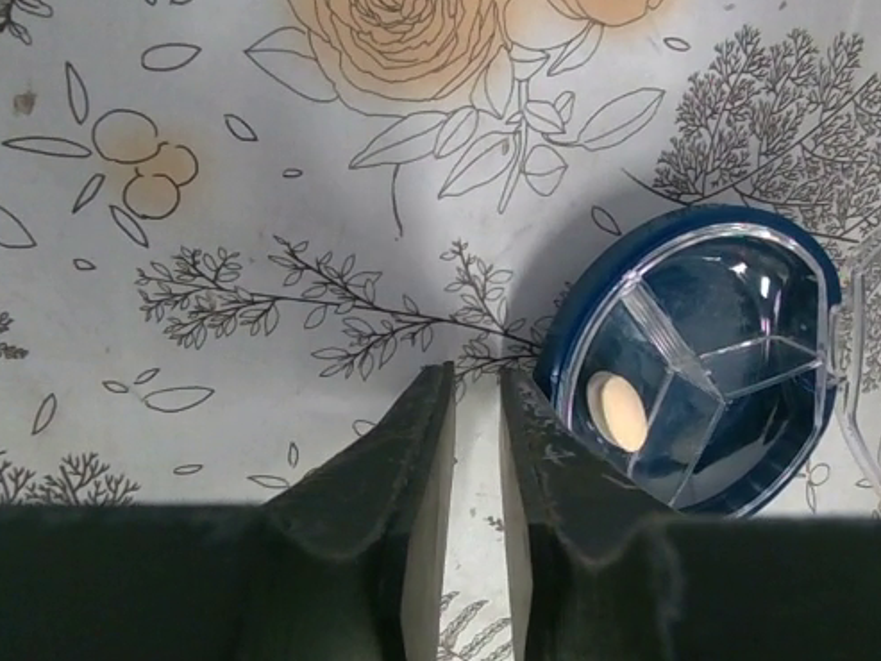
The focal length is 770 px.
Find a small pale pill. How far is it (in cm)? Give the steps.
Location: (615, 404)
Endpoints: (598, 372), (636, 449)
Size in the image = sqrt((636 - 598)^2 + (449 - 372)^2) = 86 px
Real size: about 1.8 cm
Distance = focal length * real size / size in the image = 770 * 1.8 / 86 = 16.1 cm
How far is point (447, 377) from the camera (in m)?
0.141
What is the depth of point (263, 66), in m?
0.124
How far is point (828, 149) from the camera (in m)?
0.172
